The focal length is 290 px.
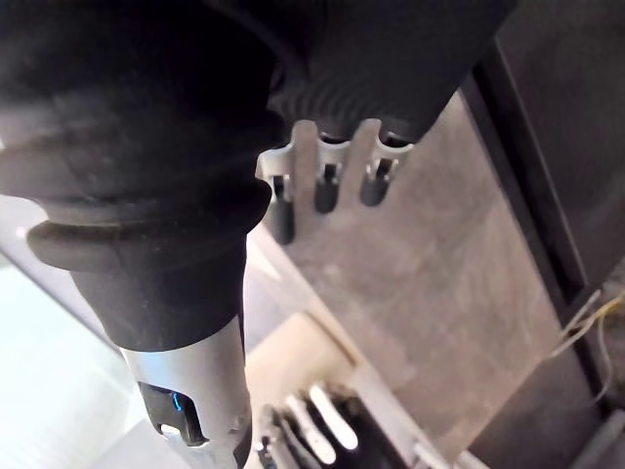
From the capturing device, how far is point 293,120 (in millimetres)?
84

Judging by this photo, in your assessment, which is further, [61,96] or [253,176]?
[253,176]

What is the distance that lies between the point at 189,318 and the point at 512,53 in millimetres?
292

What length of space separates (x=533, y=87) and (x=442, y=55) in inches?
9.64

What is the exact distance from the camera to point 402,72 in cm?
6.7

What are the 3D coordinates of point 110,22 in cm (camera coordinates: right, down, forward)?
(-2.4, -2.8, 3.5)

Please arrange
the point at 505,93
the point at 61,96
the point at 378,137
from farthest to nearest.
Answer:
1. the point at 505,93
2. the point at 378,137
3. the point at 61,96

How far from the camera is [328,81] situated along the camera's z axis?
0.220 ft

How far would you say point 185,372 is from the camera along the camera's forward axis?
72mm

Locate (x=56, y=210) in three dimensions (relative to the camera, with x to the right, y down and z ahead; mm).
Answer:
(-43, -7, 50)

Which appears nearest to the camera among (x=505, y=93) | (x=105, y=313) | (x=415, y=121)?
(x=105, y=313)

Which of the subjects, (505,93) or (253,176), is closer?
(253,176)

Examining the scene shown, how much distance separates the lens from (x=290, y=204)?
0.515 ft

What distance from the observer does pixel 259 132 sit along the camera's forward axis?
0.179 ft

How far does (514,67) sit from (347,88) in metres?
0.237

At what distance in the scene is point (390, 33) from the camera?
56mm

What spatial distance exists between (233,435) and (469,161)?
8.83 inches

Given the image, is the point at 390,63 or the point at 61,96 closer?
the point at 61,96

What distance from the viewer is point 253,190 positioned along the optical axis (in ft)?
0.205

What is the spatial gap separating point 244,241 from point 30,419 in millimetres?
751

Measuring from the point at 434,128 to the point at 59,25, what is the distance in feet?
0.685

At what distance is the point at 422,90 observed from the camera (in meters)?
0.075

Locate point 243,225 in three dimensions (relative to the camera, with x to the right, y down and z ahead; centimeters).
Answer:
(-1.3, -0.5, 6.0)
